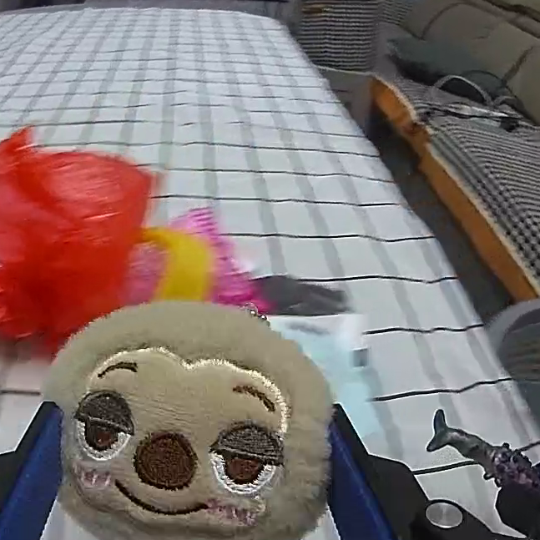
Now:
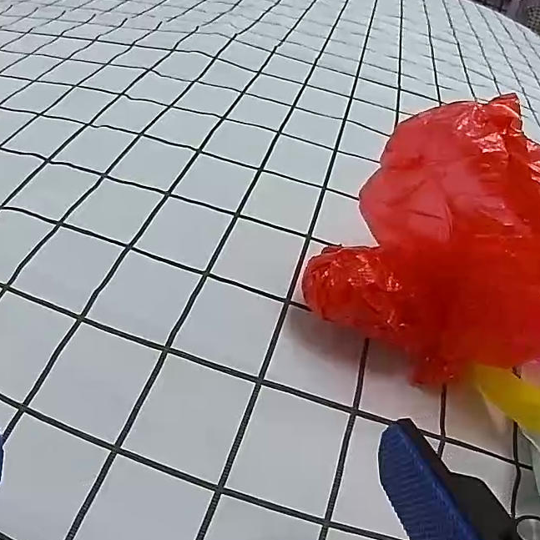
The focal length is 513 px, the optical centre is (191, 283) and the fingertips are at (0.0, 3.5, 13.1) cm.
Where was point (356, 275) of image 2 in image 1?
out of view
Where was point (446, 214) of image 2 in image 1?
[10, 226]
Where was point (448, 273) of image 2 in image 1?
[31, 268]
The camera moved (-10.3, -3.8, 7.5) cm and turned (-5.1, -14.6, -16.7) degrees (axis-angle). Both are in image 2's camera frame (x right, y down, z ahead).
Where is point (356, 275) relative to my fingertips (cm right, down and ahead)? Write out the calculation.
In image 1: out of view, so can't triangulate
Depth by eye ≈ 18.2 cm
Right of the camera ≈ 6.1 cm
Down from the camera ≈ -0.3 cm
From the fingertips = (right, down, depth) - fingertips = (6.1, -0.3, 18.2) - (0.0, 3.5, 13.1) = (6.1, -3.8, 5.1) cm
Between the fingers? no
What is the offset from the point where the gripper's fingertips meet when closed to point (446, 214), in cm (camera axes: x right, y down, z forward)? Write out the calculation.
In image 1: (10, 226)
Lens distortion: too large to triangulate
Depth by eye ≈ 15.9 cm
Right of the camera ≈ 8.7 cm
Down from the camera ≈ -2.3 cm
From the fingertips = (right, down, depth) - fingertips = (8.7, -2.3, 15.9) - (0.0, 3.5, 13.1) = (8.7, -5.8, 2.8) cm
Between the fingers? no
